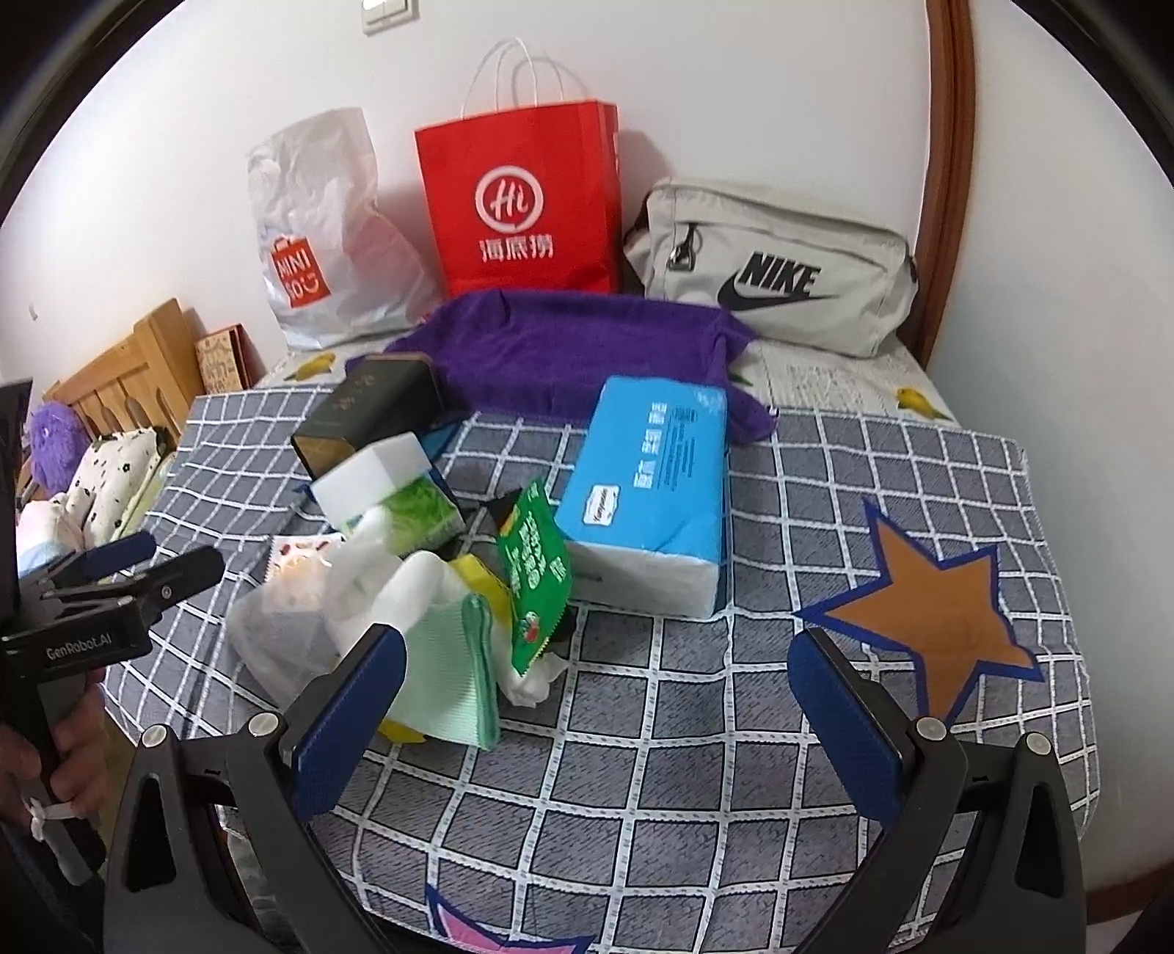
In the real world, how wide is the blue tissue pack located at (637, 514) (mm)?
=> 84
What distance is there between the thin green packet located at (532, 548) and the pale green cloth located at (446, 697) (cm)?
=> 8.9
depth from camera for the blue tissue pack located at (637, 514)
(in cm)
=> 22.8
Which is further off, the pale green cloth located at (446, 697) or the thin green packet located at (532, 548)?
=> thin green packet
